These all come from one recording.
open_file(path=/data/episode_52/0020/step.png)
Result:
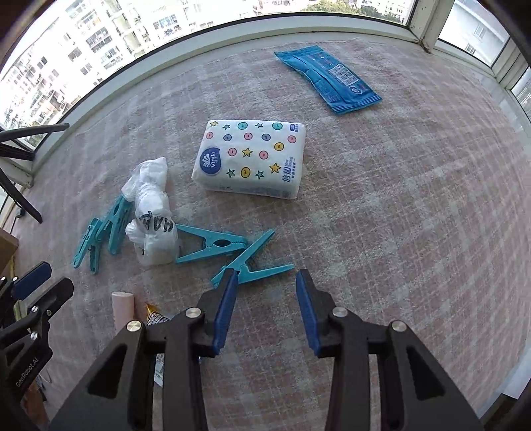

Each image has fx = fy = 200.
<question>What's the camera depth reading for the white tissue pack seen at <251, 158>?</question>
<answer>5.1 inches.</answer>
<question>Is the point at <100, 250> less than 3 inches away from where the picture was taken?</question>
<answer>No.</answer>
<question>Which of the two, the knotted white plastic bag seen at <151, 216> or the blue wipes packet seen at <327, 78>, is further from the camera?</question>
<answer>The blue wipes packet.</answer>
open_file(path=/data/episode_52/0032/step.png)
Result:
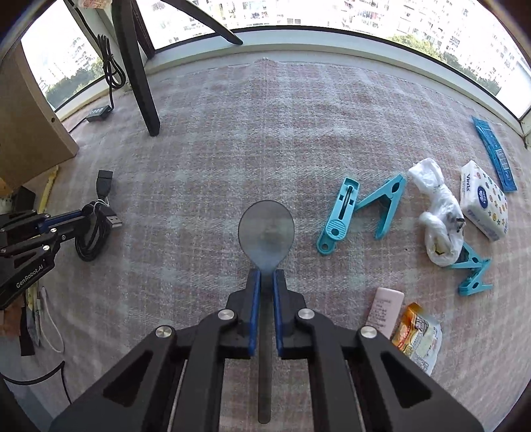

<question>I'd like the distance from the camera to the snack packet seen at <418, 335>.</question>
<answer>3.7 inches.</answer>
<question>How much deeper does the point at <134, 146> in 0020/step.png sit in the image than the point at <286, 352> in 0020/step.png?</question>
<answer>2.0 inches.</answer>
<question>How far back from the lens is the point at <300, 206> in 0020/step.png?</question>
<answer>5.9 inches.</answer>
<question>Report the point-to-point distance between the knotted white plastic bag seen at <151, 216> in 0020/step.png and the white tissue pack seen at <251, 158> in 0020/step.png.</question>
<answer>3.0 inches.</answer>
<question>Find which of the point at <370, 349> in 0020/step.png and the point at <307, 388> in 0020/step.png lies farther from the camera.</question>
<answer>The point at <307, 388> in 0020/step.png.</answer>
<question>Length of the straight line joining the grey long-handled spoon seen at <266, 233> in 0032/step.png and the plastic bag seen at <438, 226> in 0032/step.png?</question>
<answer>4.7 inches.</answer>
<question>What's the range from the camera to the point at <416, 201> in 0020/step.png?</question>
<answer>5.6 inches.</answer>
